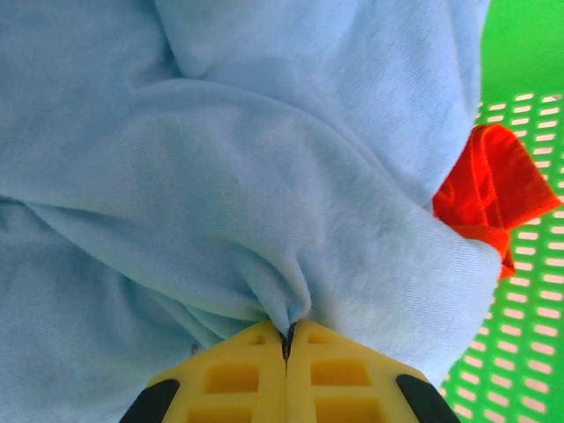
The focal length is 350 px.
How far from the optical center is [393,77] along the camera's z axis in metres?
0.114

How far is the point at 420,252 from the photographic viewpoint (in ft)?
0.321

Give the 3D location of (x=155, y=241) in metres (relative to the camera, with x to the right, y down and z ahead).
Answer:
(-0.035, 0.008, 0.094)

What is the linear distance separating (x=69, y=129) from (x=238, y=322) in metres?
0.073

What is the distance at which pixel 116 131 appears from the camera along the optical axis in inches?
3.69

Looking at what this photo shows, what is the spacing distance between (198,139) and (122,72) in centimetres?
3.6

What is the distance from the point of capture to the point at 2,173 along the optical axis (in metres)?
0.093

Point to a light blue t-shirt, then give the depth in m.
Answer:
[265,159], 0.091 m

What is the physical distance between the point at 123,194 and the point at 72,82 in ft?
0.130

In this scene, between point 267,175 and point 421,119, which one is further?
point 421,119

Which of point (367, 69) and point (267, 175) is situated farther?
point (367, 69)

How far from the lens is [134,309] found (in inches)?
4.25

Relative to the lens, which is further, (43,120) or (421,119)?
(421,119)

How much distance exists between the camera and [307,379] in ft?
0.206

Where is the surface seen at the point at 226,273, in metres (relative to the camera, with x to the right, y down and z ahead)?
(-0.015, 0.017, 0.092)

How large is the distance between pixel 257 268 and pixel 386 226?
0.038 m

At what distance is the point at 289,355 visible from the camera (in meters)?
0.073

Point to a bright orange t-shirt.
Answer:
(489, 189)

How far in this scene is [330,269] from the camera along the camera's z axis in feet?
0.302
